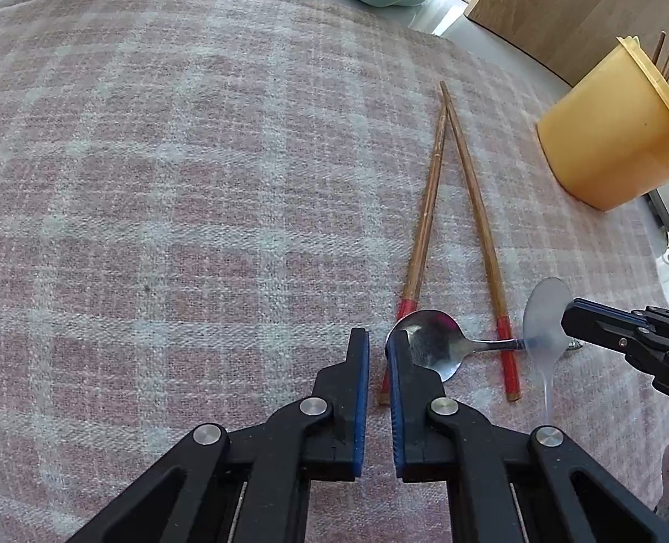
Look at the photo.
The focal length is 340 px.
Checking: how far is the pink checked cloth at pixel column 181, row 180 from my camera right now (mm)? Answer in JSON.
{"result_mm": 133}

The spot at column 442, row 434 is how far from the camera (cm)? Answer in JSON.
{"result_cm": 7.0}

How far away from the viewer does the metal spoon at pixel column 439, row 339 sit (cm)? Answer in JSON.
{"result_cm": 14.7}

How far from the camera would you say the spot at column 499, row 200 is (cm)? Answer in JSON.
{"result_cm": 20.5}

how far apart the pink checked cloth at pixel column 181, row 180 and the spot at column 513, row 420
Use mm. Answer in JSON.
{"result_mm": 201}

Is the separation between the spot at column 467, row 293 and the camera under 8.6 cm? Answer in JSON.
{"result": false}

